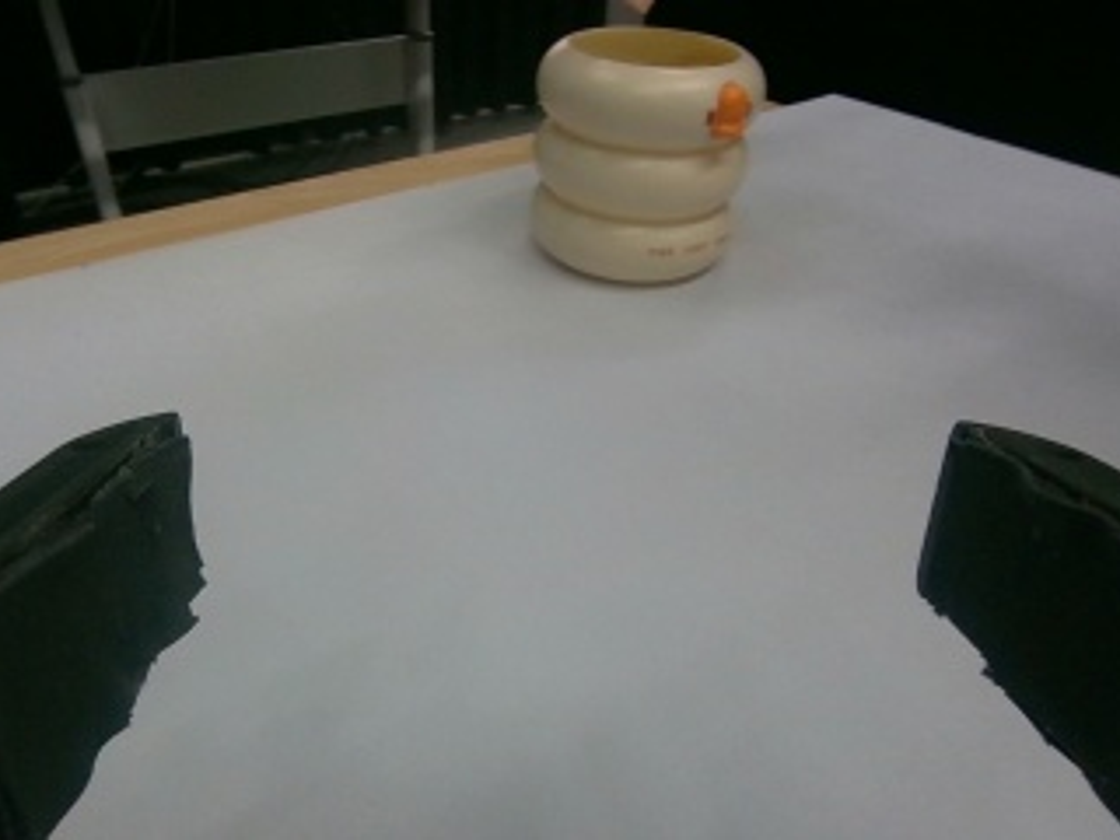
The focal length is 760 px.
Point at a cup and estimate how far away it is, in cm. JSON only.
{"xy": [642, 155], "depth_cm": 33.1}
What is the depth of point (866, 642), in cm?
21.3
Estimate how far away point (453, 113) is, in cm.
243.8
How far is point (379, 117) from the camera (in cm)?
220.2
